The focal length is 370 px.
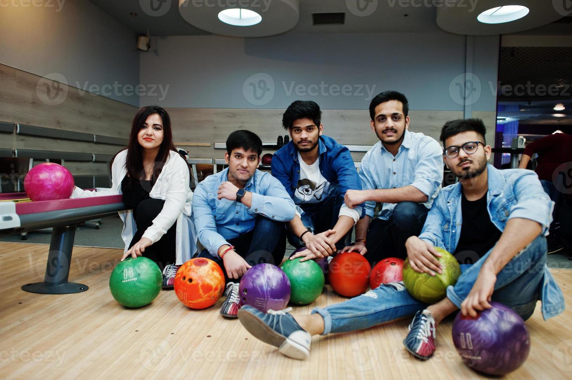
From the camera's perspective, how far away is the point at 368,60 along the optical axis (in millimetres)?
6270

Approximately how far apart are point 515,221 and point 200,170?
538cm

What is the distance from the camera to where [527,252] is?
1.28 metres

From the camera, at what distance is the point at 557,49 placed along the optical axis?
621cm

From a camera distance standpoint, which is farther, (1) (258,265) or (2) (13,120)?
(2) (13,120)

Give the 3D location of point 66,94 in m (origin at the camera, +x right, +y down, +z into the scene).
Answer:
(-2.91, -1.27, 4.88)

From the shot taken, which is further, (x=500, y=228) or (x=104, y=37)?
(x=104, y=37)

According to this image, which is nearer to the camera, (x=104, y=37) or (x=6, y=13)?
(x=6, y=13)

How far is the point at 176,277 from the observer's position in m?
1.80

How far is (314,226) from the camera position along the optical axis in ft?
8.26

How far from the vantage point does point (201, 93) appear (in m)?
6.59

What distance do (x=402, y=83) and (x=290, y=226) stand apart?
4919 millimetres

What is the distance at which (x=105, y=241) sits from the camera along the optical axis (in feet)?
11.6

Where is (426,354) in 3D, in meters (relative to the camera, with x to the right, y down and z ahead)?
(0.51, 0.60, 1.34)

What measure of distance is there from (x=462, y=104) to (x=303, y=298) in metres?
5.61

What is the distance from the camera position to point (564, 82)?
8.09 m

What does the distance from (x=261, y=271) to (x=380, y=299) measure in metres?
0.53

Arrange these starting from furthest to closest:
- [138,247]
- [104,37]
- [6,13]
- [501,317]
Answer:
[104,37]
[6,13]
[138,247]
[501,317]

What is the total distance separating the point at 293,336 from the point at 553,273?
2.22 metres

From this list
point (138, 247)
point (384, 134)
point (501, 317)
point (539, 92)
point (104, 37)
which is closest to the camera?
point (501, 317)

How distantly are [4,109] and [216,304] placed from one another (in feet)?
12.2

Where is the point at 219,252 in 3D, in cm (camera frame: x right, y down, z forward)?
(-34, 33, 191)

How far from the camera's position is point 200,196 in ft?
7.02
